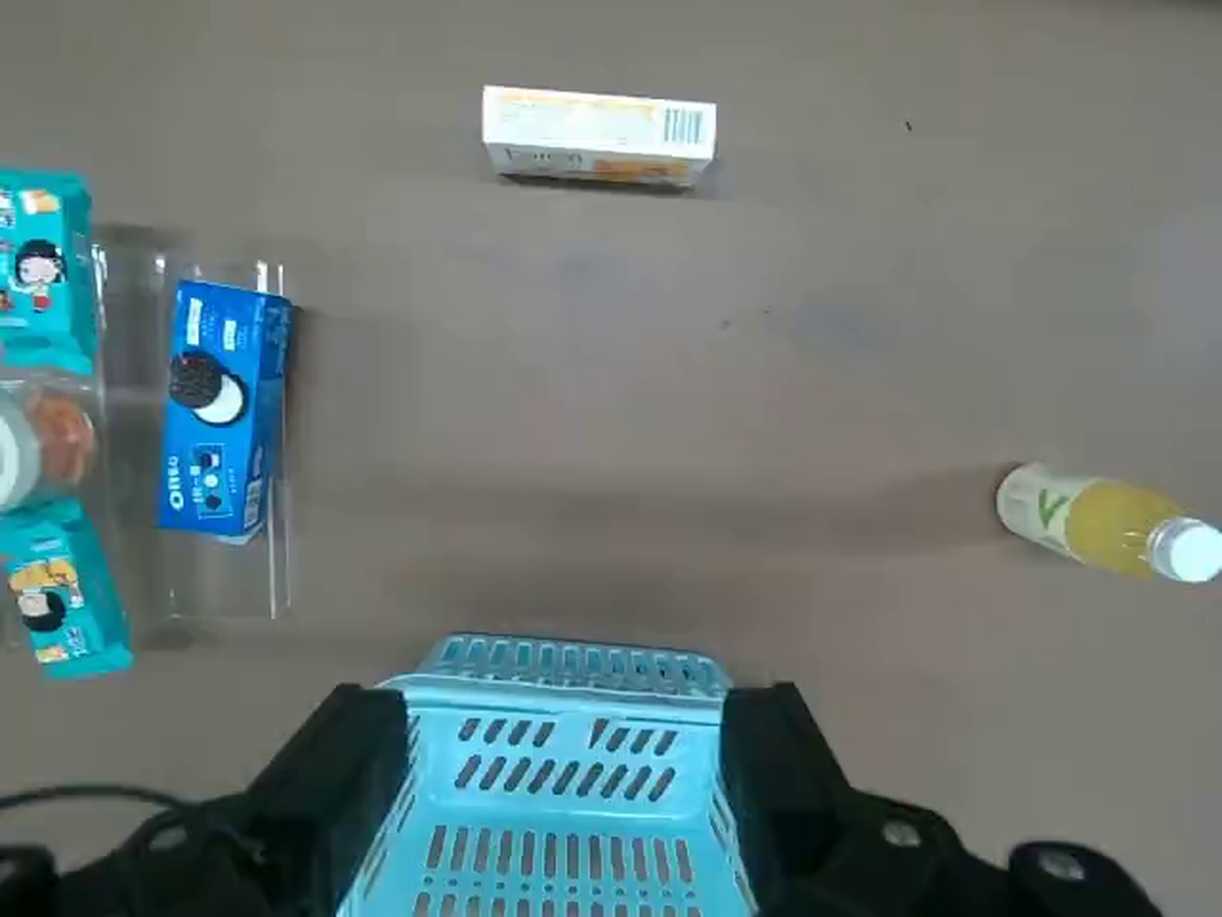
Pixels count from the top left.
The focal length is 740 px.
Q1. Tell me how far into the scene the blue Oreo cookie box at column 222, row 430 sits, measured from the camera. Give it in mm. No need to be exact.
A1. approx. 517 mm

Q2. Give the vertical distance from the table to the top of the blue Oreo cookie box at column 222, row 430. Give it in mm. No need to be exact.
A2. approx. 84 mm

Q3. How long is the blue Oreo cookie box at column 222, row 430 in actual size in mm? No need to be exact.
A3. approx. 174 mm

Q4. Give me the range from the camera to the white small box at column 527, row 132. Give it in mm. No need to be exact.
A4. approx. 493 mm

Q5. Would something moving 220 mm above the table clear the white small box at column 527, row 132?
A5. yep

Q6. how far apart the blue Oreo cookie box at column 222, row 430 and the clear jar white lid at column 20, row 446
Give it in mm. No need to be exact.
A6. approx. 115 mm

